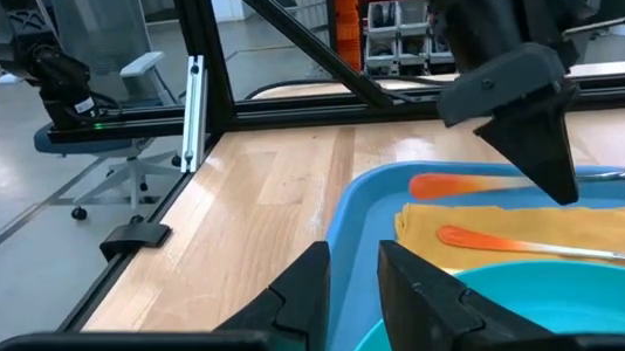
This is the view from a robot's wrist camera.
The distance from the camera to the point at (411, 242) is 28.0 centimetres.
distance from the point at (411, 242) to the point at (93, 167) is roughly 258.8 centimetres
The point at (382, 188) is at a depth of 34.2 centimetres.
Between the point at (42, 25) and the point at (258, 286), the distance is 47.6 centimetres.
